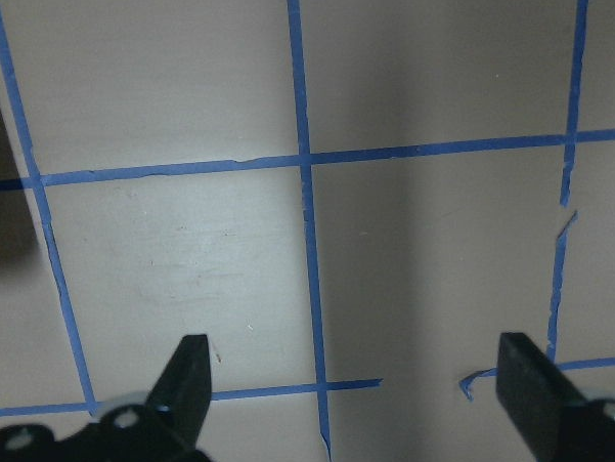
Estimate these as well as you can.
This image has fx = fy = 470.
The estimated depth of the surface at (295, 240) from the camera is 441 millimeters.
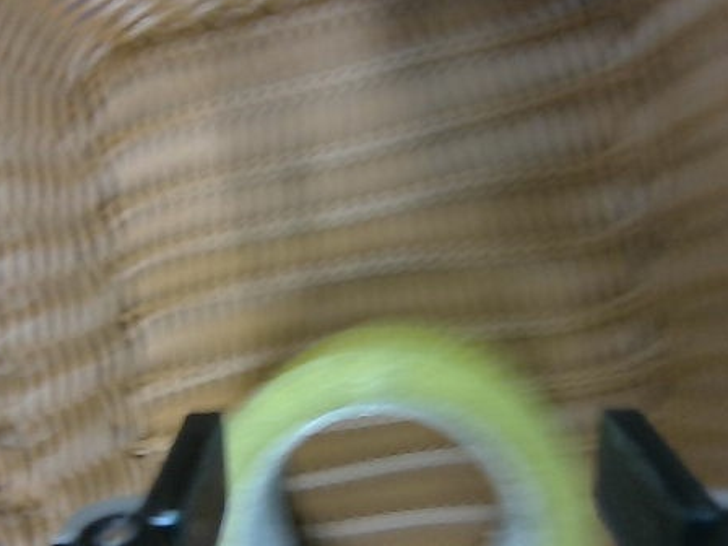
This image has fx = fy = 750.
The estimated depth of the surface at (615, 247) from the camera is 255 millimeters.
